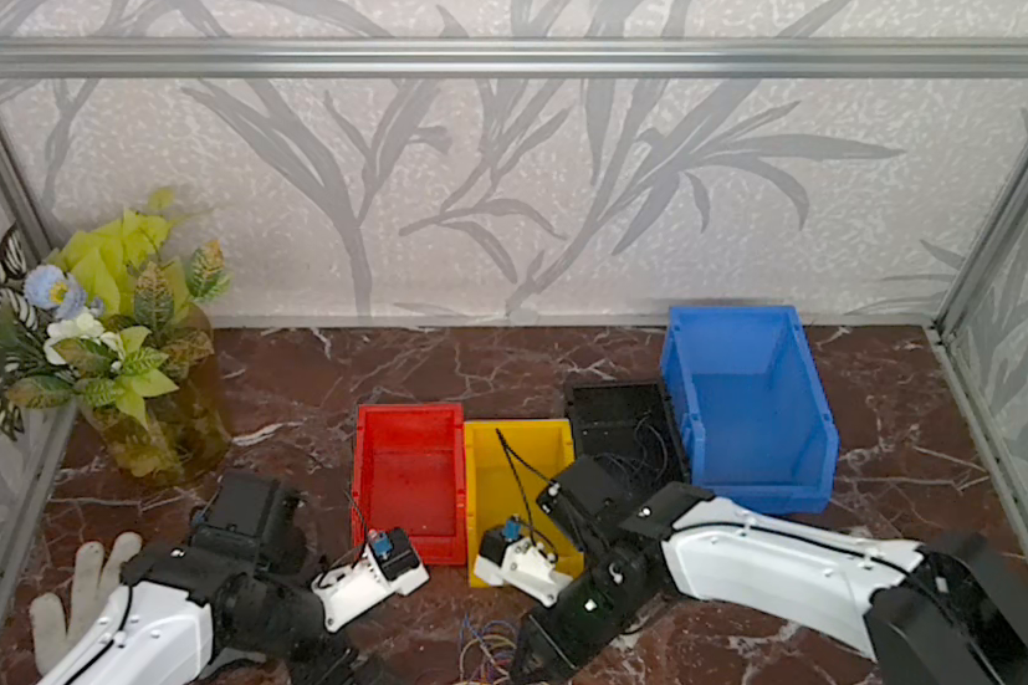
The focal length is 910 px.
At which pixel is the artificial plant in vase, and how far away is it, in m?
(106, 323), 0.913 m
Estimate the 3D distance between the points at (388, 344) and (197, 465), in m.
0.295
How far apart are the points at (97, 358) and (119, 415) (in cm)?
6.2
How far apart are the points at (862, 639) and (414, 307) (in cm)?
84.7
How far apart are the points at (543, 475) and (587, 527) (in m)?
0.058
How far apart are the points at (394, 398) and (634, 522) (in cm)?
52.2
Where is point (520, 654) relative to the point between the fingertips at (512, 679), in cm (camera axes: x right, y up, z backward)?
0.6, 2.9, 2.0
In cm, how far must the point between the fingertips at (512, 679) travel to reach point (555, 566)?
12.6
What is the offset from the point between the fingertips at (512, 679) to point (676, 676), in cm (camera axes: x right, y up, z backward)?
16.7, -1.3, -5.3
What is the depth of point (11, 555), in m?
1.062
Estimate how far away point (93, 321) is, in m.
0.909
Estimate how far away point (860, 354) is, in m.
1.203
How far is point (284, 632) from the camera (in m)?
0.710
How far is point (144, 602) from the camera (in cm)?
57.7
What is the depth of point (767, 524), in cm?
62.6
